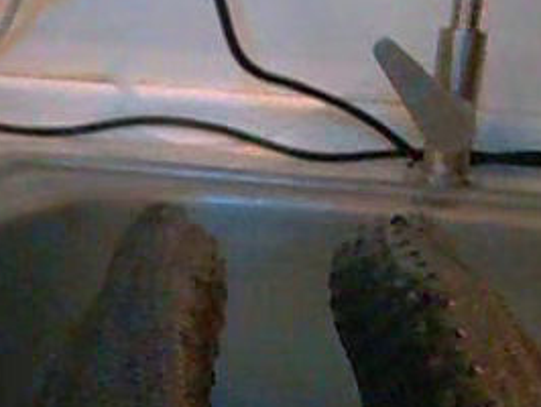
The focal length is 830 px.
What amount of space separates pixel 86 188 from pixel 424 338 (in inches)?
14.88

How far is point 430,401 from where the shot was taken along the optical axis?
0.073 metres

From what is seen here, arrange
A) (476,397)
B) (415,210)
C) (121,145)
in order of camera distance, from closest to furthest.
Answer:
(476,397) < (415,210) < (121,145)

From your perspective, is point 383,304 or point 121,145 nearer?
point 383,304

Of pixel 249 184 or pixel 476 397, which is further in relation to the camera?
pixel 249 184

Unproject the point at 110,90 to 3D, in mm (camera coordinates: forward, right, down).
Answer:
(532, -106, -75)

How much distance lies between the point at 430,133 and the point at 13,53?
279 mm

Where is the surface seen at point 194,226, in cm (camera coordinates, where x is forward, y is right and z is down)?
(9.3, -0.9, 0.3)

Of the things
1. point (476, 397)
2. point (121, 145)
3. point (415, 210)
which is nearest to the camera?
point (476, 397)

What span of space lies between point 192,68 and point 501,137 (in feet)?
0.675

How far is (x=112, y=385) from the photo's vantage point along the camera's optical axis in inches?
2.61

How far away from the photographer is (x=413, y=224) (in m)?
0.098

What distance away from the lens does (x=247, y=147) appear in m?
0.523

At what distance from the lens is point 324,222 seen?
0.450 metres

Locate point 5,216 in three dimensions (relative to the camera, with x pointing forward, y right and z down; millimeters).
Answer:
(393, -130, 6)

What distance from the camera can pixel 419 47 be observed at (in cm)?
51.4

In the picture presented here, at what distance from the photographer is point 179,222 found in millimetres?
92

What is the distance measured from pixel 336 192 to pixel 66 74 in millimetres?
205

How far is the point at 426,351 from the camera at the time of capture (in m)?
0.076

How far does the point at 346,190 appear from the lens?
0.461m

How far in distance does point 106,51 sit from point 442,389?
1.601 feet

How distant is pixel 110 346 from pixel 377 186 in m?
0.404
